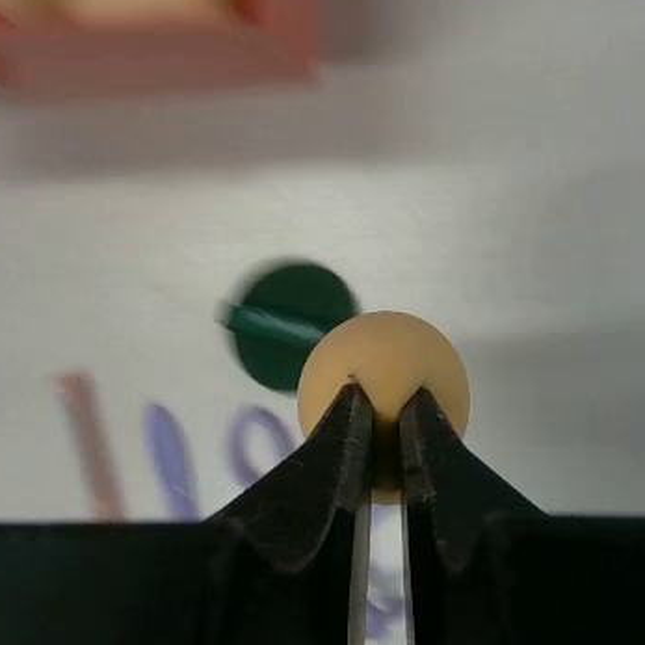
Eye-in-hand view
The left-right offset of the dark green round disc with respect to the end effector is thirty-six millimetres to the left.
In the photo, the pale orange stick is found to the left of the gripper.
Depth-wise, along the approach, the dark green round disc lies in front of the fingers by one hundred five millimetres.
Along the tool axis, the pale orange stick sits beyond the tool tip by eighty-eight millimetres.
